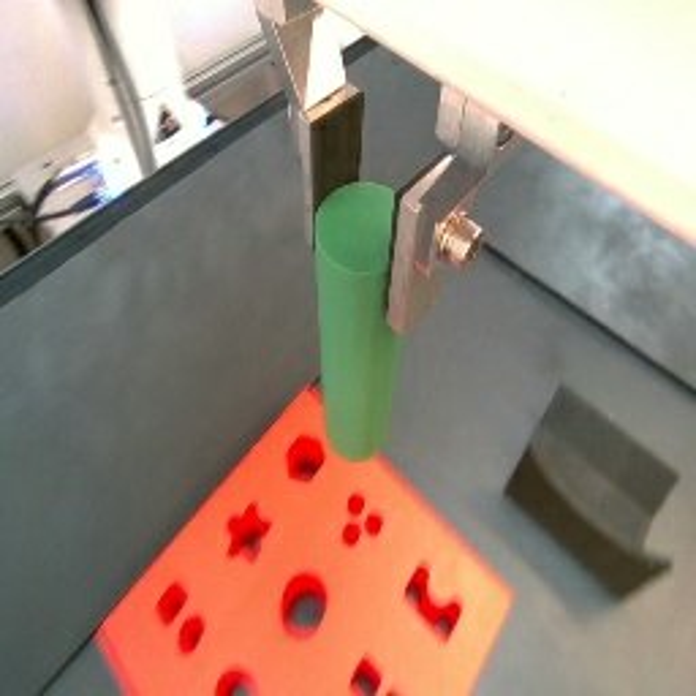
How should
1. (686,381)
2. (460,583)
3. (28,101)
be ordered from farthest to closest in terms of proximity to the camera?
1. (28,101)
2. (686,381)
3. (460,583)

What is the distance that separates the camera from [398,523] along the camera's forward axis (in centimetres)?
36.4

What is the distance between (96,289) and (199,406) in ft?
0.393

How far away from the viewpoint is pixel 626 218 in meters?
0.508

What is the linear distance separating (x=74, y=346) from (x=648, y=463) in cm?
53.3

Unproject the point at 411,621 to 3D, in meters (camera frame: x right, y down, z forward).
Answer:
(0.056, 0.157, 0.329)

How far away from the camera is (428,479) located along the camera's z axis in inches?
17.18

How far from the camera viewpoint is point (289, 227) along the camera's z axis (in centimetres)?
46.4

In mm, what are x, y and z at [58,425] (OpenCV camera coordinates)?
(-235, 47, 352)

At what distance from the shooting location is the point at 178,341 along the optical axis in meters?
0.402

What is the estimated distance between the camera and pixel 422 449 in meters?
0.453

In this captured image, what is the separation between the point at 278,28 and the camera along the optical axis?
11.7 centimetres

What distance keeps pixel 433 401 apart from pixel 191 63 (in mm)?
739

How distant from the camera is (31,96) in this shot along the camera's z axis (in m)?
0.708

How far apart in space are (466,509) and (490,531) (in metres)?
0.027

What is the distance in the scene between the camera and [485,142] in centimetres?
9.7

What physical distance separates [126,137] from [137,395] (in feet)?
0.891

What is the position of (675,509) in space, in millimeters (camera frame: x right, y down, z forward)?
(335, 119, 421)

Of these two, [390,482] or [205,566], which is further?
[390,482]

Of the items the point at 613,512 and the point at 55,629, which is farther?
the point at 613,512

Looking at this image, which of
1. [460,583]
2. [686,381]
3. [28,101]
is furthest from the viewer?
[28,101]

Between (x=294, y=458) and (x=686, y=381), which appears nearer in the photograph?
(x=294, y=458)

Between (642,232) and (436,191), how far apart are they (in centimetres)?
52.0
